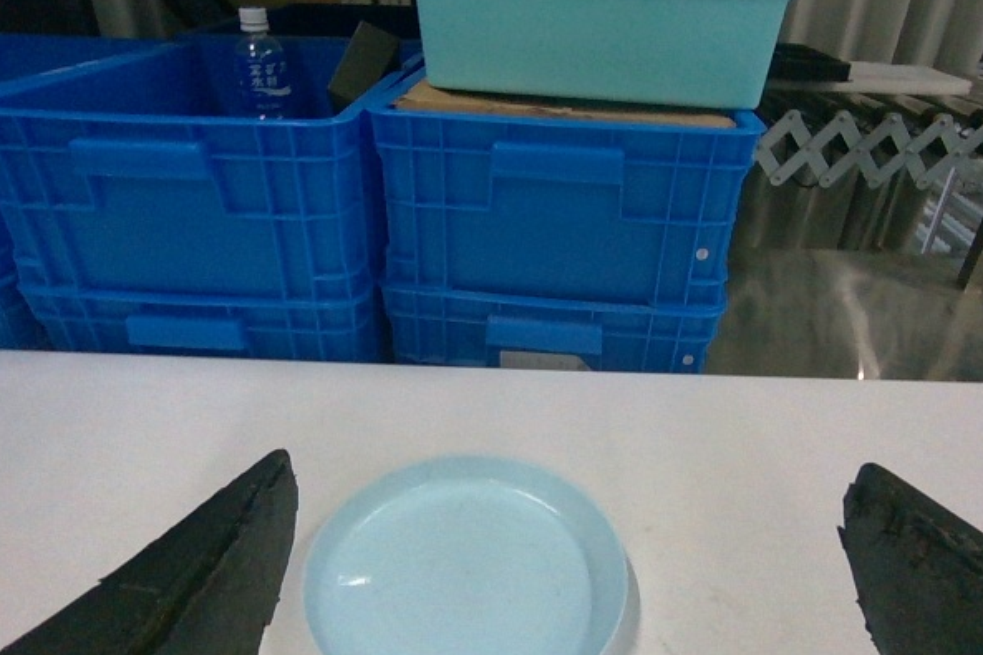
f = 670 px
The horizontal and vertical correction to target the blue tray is 0.04 m to the left and 0.25 m down.
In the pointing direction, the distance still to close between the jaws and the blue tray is 0.18 m.
